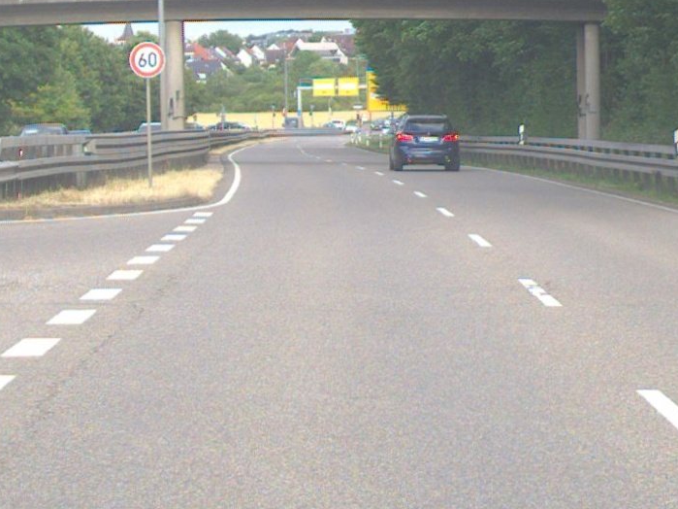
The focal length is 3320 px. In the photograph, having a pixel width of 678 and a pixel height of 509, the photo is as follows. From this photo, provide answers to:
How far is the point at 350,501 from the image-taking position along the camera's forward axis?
12.9 metres

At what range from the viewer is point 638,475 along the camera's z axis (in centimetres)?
1394

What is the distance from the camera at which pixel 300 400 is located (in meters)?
17.3

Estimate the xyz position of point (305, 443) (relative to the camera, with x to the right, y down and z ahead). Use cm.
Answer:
(-15, 85, 1510)

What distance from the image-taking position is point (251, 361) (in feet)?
66.0

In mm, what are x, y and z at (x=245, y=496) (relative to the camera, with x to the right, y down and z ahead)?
(-367, 952, 13198)

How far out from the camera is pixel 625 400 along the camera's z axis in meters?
17.9

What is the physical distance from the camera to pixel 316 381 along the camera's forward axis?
733 inches

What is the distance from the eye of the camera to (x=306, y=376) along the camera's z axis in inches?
747

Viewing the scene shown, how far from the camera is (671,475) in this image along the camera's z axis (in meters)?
14.0

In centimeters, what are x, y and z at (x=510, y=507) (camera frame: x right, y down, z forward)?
(66, 96, 1281)

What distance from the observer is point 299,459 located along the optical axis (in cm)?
1458
